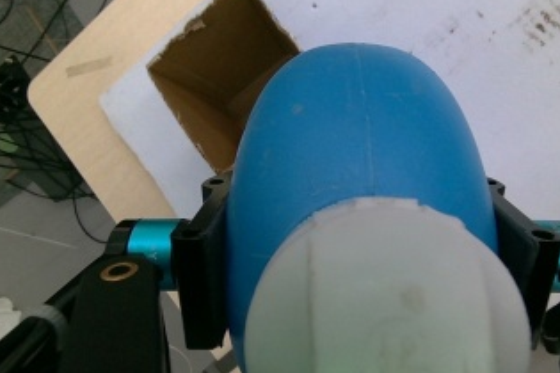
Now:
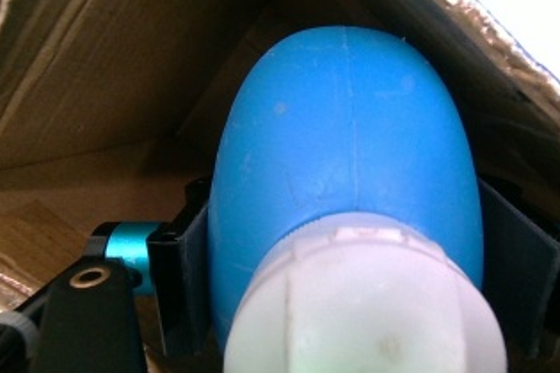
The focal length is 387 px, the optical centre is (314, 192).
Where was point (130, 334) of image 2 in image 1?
on the gripper
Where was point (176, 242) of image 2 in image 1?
on the gripper
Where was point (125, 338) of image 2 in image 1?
on the gripper
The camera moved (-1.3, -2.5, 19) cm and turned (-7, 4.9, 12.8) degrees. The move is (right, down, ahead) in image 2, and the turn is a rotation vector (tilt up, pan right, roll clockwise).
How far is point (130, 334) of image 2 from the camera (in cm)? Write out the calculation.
Same point in image 1: it moves with the camera, so can't triangulate
Depth by eye ~ 5.7 cm
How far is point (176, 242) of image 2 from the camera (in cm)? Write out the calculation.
Same point in image 1: it moves with the camera, so can't triangulate
Depth by eye ~ 7.6 cm
